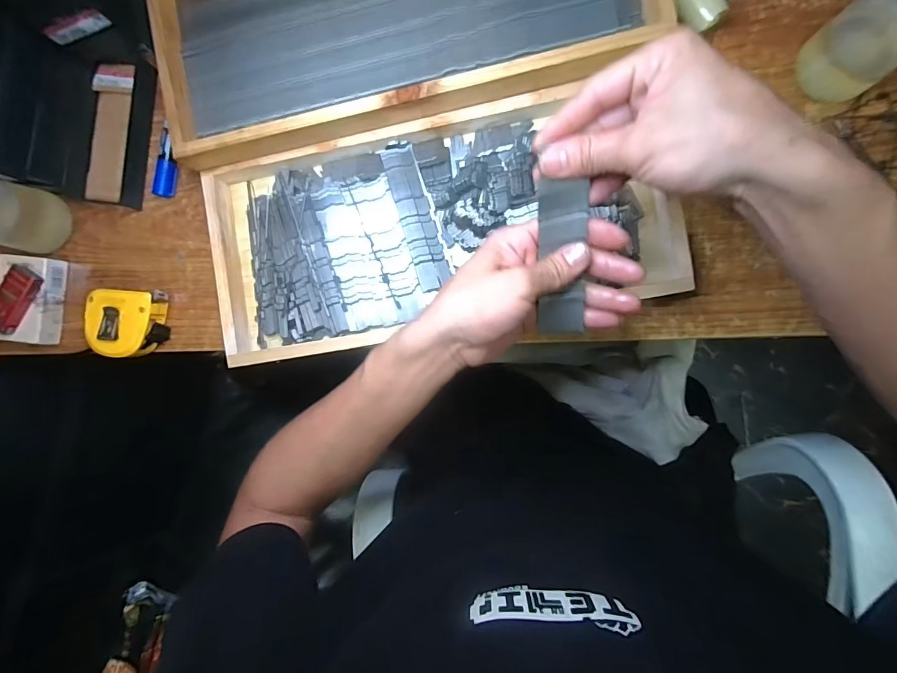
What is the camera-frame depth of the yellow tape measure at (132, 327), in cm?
41.5
